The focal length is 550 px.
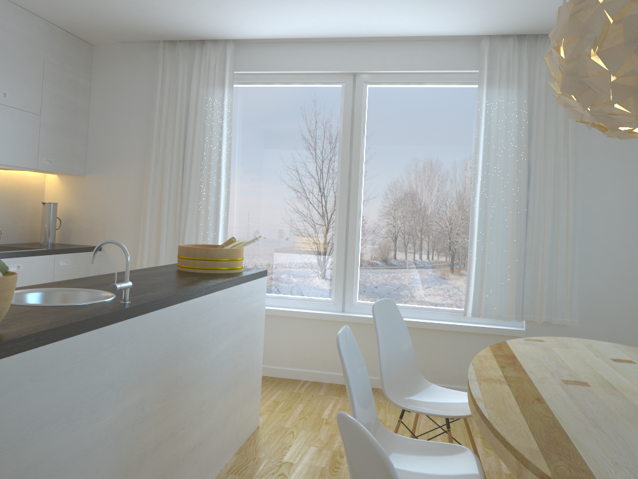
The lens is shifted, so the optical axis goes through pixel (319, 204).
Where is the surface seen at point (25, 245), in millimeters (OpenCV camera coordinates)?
(-2353, 326, 4418)

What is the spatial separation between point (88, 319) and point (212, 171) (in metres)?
2.94

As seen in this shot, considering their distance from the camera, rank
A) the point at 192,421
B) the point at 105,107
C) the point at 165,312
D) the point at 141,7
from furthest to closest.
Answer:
1. the point at 105,107
2. the point at 141,7
3. the point at 192,421
4. the point at 165,312

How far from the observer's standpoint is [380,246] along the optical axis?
14.4ft

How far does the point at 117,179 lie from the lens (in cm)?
475

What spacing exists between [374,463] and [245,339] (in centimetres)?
218

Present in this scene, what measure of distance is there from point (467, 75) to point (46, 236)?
3.67m

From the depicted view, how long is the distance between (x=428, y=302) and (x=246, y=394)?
1.77 metres

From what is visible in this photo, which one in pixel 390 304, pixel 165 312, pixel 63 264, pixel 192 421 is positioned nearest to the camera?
pixel 165 312

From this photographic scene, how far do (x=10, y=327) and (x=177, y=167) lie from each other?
3209 mm

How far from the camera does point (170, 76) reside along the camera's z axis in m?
4.65

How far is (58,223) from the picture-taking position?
4.85m

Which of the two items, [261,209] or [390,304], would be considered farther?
[261,209]

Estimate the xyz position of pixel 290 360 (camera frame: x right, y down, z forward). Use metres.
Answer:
(-0.23, 1.24, 4.40)

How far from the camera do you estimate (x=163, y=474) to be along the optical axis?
2.13 m

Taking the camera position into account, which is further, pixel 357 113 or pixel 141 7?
pixel 357 113

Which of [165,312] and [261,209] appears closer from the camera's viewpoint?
[165,312]

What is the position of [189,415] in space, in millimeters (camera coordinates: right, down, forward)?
(-553, 894, 2345)

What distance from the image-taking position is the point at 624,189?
3958mm

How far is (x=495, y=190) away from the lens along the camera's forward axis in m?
4.04

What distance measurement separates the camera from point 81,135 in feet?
15.6

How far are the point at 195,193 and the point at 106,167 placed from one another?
0.91 m

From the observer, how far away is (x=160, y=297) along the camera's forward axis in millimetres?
2086
